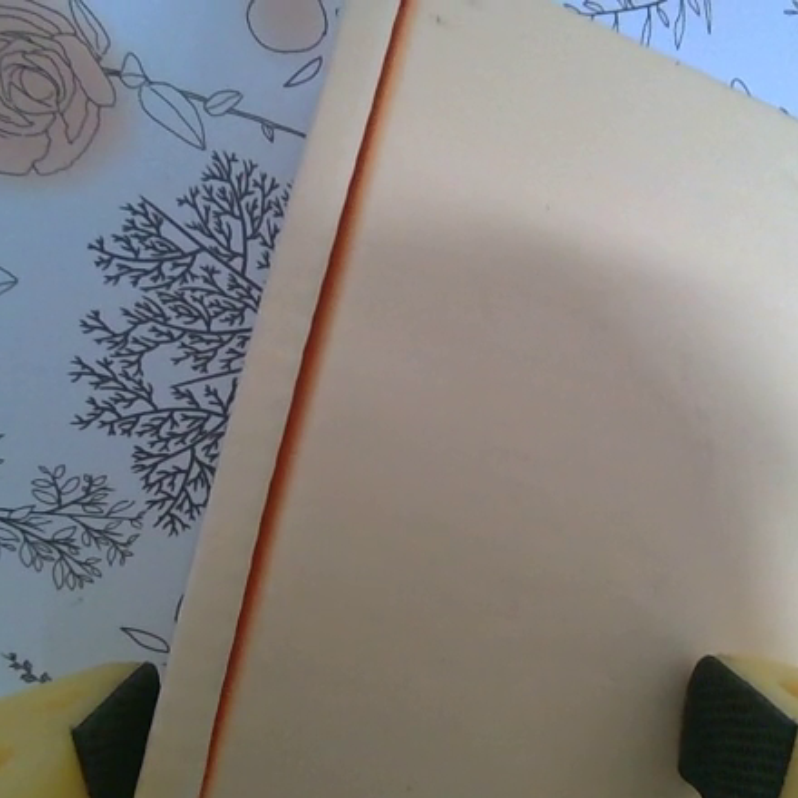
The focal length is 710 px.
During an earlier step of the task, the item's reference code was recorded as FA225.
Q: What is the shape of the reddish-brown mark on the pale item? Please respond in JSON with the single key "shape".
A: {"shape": "long narrow line"}
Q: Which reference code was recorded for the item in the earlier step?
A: FA225
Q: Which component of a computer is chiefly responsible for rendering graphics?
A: The graphics processing unit (GPU)
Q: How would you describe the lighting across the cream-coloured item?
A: The lighting is uneven, with a broad, soft shadow covering much of the item.
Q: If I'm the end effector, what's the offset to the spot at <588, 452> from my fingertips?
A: Right by 1.9 cm, up by 3.4 cm, forward by 0.5 cm.
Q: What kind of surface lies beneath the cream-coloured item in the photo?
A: A white surface with botanical line drawings
